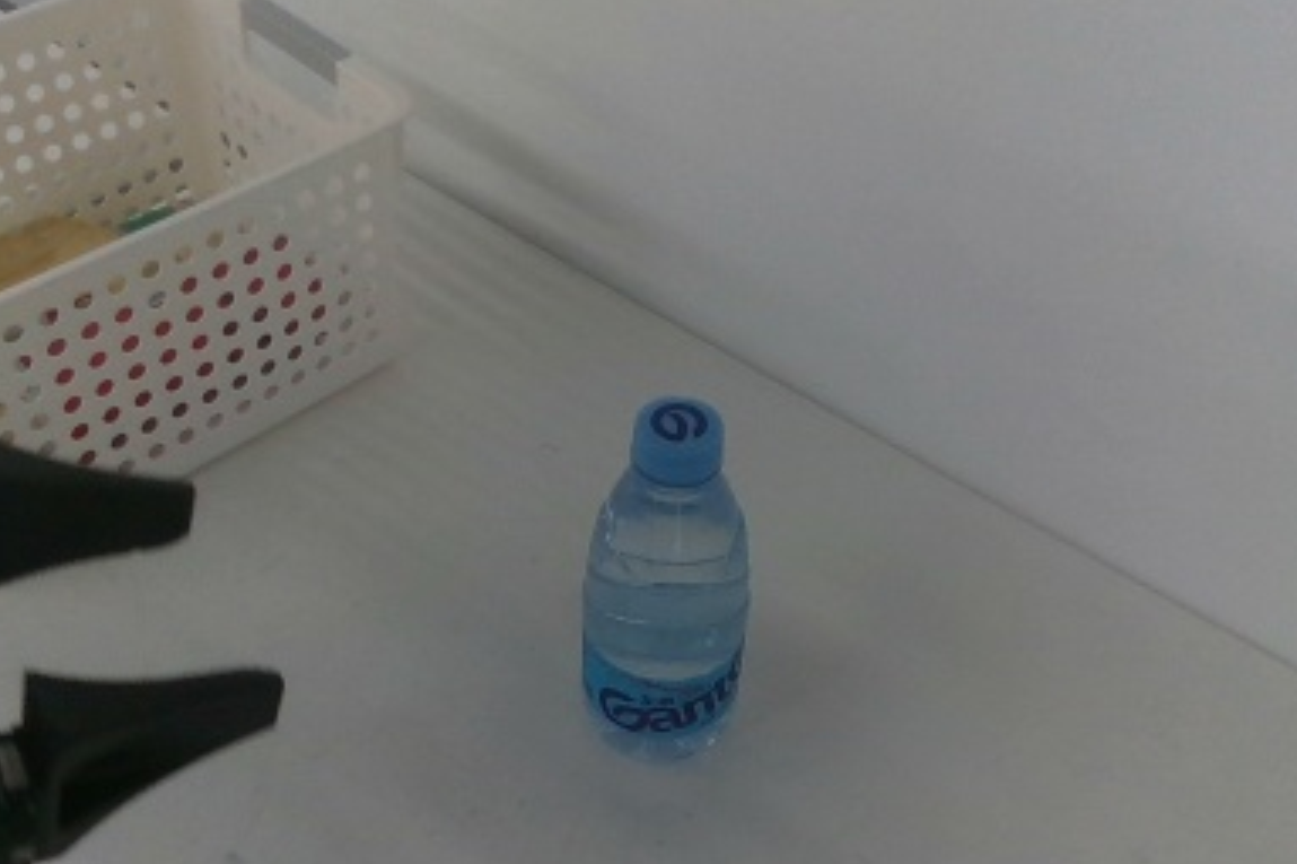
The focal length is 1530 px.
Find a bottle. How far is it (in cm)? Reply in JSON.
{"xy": [668, 618], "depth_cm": 56.0}
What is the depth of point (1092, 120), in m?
0.592
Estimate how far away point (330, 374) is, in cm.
74.9
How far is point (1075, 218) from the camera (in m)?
0.622
